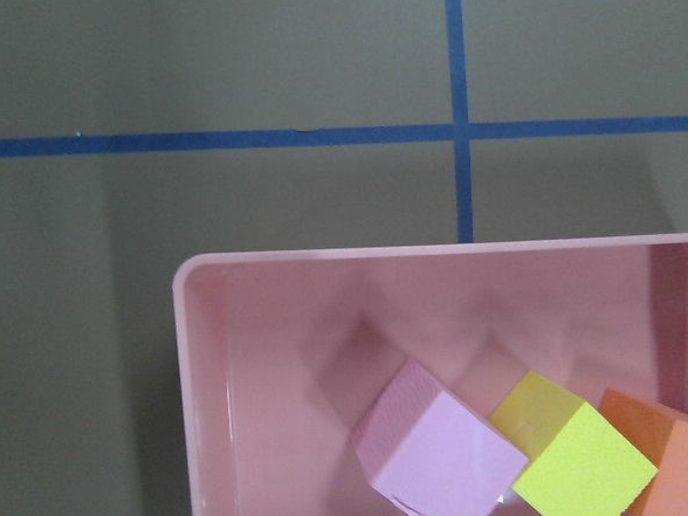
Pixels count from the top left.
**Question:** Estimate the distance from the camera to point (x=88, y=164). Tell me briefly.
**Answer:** Somewhere near 12.1 inches.

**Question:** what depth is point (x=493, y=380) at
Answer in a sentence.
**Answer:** I'd estimate 13.1 inches.

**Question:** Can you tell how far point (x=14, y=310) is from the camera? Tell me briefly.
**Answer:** 12.2 inches.

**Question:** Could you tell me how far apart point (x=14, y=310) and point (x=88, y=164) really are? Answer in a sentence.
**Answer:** It's about 3.7 inches.

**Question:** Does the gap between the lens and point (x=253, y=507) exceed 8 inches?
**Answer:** Yes.

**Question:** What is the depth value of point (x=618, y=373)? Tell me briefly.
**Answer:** Approximately 13.4 inches.

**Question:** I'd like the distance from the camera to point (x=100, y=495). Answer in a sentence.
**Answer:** I'd estimate 12.7 inches.

